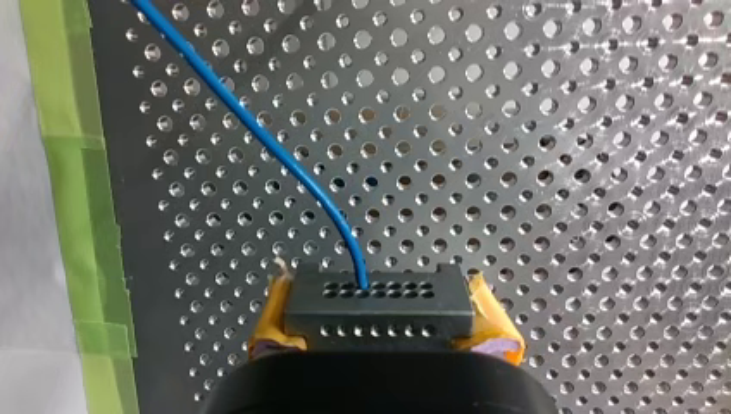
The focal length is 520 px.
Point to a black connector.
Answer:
(380, 301)

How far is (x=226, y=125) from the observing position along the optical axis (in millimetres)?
306

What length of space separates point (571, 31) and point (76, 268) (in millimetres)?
334

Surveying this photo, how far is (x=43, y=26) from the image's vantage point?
0.974 ft

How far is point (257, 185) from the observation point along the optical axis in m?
0.315

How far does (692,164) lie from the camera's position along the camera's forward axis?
289 mm

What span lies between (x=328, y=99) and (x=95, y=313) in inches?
8.55

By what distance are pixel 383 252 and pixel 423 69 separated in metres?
0.111

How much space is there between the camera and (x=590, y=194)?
30.0 cm

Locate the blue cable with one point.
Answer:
[259,130]

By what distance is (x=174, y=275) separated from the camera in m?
0.340

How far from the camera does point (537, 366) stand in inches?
13.31

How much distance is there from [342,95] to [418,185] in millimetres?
68

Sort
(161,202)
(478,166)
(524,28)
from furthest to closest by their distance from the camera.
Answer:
(161,202)
(478,166)
(524,28)

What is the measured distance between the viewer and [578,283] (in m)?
0.317

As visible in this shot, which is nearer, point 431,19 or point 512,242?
point 431,19

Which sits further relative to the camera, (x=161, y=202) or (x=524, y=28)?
(x=161, y=202)

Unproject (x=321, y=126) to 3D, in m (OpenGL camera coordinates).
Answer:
(-0.027, 0.055, -0.301)

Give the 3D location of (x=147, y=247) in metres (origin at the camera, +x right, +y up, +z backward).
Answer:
(-0.142, -0.017, -0.335)
